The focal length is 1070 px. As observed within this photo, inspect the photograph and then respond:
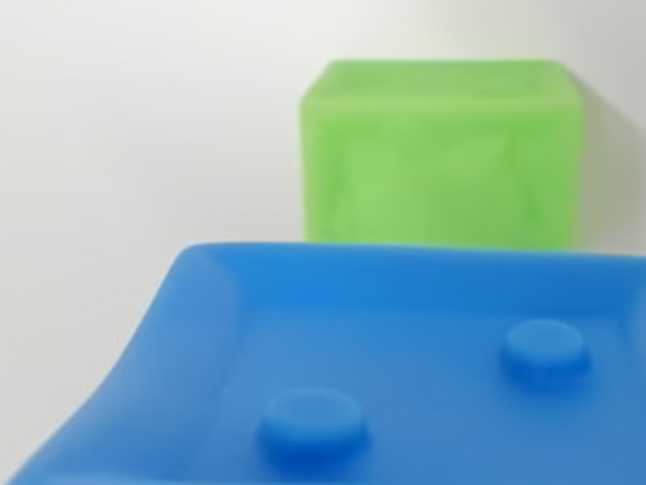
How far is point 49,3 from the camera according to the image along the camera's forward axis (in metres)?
0.253

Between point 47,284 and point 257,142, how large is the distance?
0.064 m

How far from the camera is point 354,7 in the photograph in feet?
0.804

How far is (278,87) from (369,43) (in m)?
0.024

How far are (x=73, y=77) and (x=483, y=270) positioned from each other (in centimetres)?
17.7

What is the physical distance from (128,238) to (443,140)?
9.8 cm

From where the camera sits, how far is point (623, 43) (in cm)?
24.0

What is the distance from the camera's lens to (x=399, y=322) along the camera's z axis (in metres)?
0.098

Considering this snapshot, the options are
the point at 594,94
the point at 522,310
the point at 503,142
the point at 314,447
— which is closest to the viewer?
the point at 314,447

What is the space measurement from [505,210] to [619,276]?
0.103m

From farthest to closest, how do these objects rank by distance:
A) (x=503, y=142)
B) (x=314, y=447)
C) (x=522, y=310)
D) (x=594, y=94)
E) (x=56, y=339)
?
(x=56, y=339) > (x=594, y=94) > (x=503, y=142) > (x=522, y=310) > (x=314, y=447)

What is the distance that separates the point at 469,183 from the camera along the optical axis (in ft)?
0.667

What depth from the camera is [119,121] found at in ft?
0.851

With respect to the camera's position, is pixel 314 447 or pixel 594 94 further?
pixel 594 94

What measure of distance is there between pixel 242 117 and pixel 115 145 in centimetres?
3.1

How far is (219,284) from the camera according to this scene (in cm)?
10.2

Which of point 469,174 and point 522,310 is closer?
point 522,310

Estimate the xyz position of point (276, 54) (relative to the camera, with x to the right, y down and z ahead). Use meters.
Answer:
(-0.011, -0.044, 0.250)

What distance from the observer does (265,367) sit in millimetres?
90

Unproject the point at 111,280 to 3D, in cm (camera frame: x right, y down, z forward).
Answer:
(-5.1, 0.9, 27.1)

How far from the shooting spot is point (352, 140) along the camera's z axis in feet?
0.663

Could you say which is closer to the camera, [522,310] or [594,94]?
[522,310]

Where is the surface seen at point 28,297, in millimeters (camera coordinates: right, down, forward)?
(-71, 13, 275)
